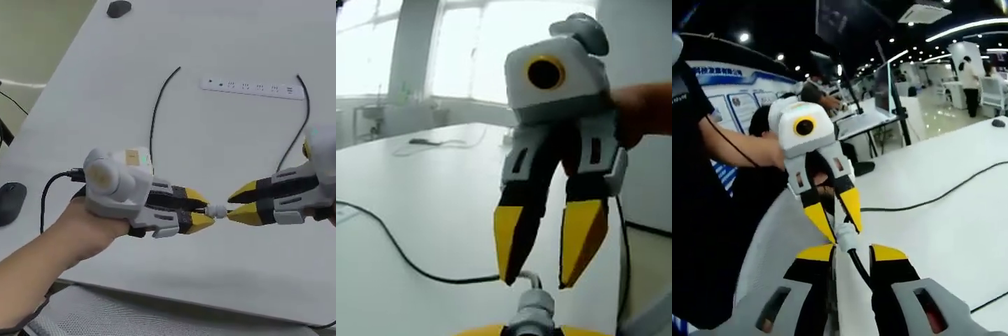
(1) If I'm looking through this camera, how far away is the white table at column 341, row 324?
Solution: approximately 25.3 cm
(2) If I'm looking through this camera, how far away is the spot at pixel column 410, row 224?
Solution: approximately 53.0 cm
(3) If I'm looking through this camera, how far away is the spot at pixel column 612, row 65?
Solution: approximately 214.6 cm
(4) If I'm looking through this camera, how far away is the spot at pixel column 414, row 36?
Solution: approximately 299.2 cm
